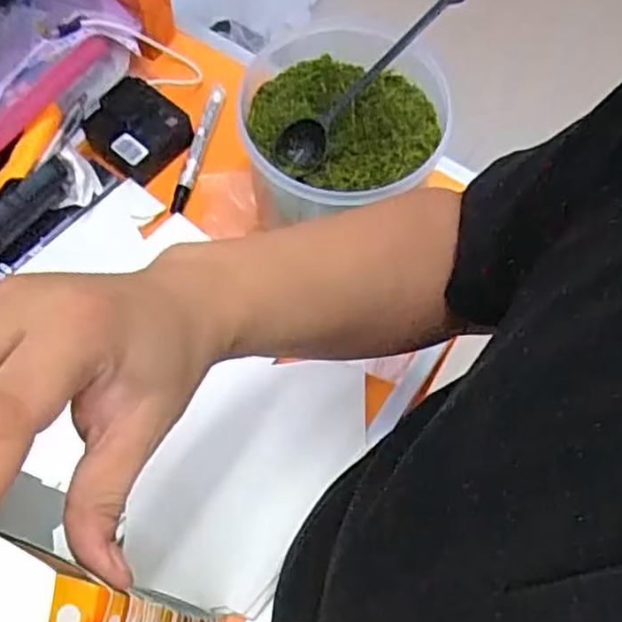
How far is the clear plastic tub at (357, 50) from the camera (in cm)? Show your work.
Edge pixels: (237, 118), (453, 118)
Real span ≈ 18.1 cm
Span in pixels = 453 - 237 = 216 px
Focal length ≈ 670 px
Depth = focal length · real span / span in pixels = 670 · 18.1 / 216 = 56.1 cm
